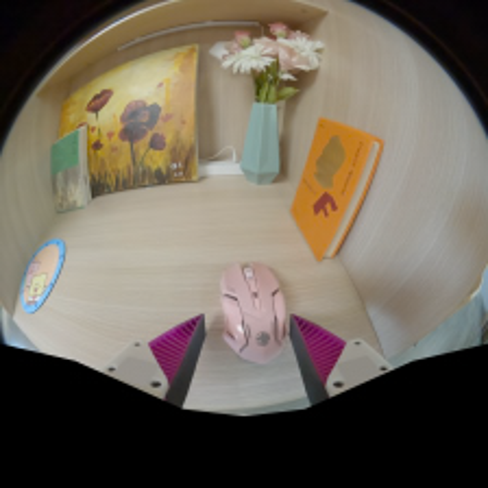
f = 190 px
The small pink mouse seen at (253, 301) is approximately 5.7 centimeters in width.
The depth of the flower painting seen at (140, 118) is 33.4 centimeters.
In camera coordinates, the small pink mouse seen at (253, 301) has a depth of 17.7 centimeters.
